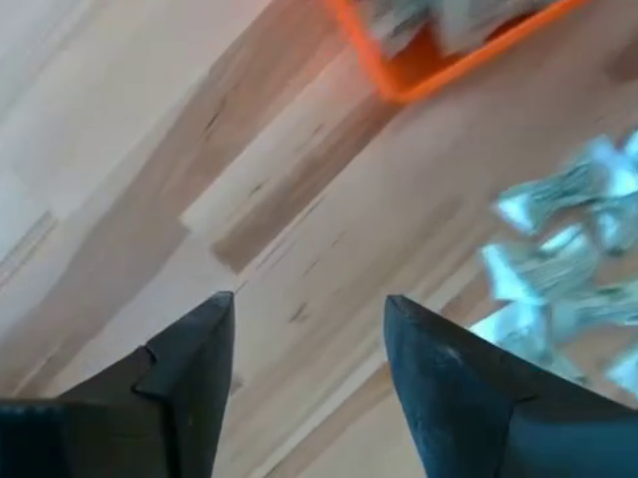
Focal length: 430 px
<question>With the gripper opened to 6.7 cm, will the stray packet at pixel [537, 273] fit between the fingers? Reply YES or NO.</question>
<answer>YES</answer>
